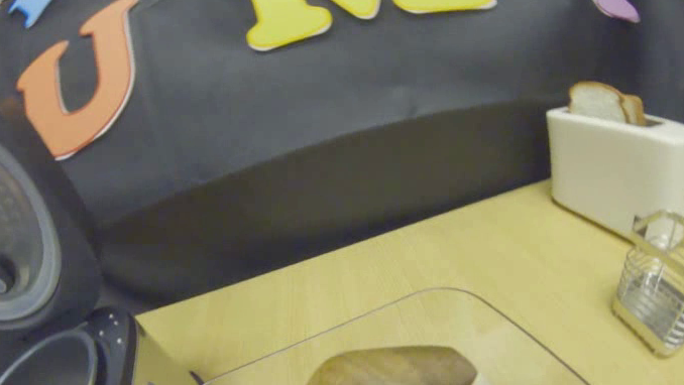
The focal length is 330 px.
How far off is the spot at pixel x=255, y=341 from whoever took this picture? The scene depth at the spot at pixel x=255, y=341 is 0.331m.
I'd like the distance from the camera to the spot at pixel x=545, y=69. In camera coordinates, the spot at pixel x=545, y=69 has a depth of 0.425m.
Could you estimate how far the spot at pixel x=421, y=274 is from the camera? The image puts the spot at pixel x=421, y=274 at a depth of 0.372m.
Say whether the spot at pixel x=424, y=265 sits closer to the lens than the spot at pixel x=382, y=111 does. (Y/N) Y
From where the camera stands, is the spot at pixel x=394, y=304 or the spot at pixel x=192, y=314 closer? Comparing how far the spot at pixel x=394, y=304 and the spot at pixel x=192, y=314 are from the camera, the nearer is the spot at pixel x=394, y=304.
